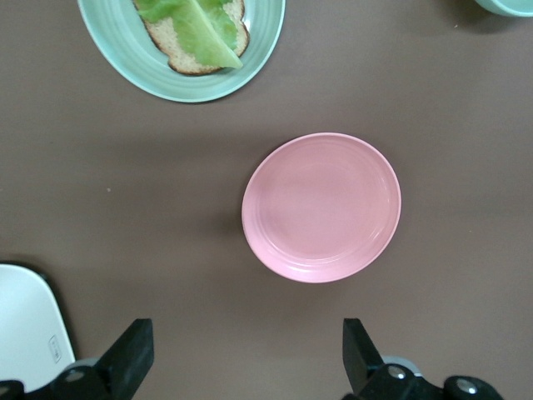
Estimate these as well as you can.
To face the blue plate at (x=115, y=27) head-on, the arm should shift in its camera frame up.
Expressed in the hand's own frame, the displacement to the pink plate at (x=322, y=199) is 79 millimeters right, 45 millimeters up and 259 millimeters forward.
Along the tool axis, the blue plate at (x=115, y=27) sits beyond the tool tip by 181 millimeters.
Laterally, the blue plate at (x=115, y=27) lies away from the gripper tips by 146 millimeters left.
